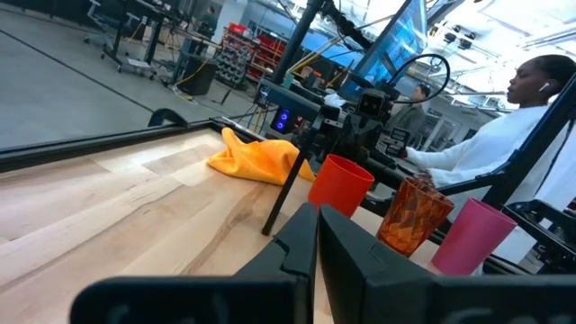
How far is the surface at (90,203) from where the picture was taken? I need it in meters. A rough figure will do. -> 0.3 m
Can you measure the surface at (169,213) to the surface at (130,101)? I need it in meters. A rough figure will do. -> 3.4 m
Does the surface at (130,101) fall at a range of less than 1.7 m from the camera? Answer yes or no. -> no
Tell me by how much the surface at (247,92) is farther from the camera than the surface at (149,100). I need it in meters. A rough figure will do. -> 2.2 m
How far is the surface at (41,295) from me, looking through this camera? I need it in meters. A rough figure will do. -> 0.2 m
